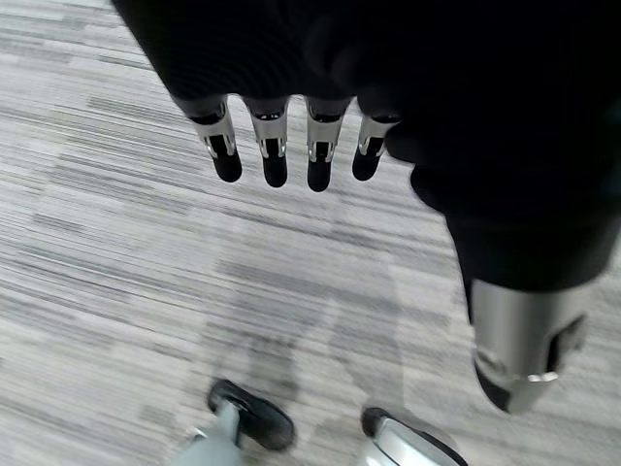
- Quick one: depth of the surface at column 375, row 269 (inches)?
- 21.2 inches
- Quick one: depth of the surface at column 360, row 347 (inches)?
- 20.7 inches
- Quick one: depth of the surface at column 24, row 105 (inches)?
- 26.2 inches
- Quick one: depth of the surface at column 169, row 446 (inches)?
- 20.8 inches
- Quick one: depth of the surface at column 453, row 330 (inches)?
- 20.4 inches
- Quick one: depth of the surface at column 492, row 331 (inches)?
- 3.7 inches
